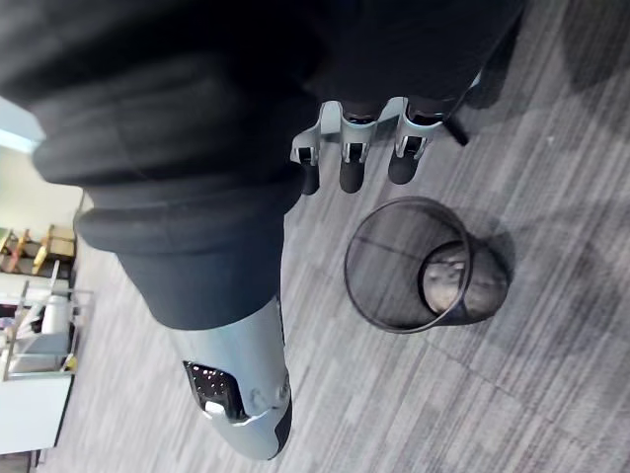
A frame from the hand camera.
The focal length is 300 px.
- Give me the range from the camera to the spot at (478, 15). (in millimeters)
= 65
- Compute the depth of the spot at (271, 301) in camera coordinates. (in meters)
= 0.078
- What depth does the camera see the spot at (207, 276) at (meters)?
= 0.060
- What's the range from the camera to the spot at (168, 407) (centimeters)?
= 143.5
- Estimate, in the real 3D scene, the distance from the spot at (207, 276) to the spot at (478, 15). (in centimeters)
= 7.9
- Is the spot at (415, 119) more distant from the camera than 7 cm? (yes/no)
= Yes
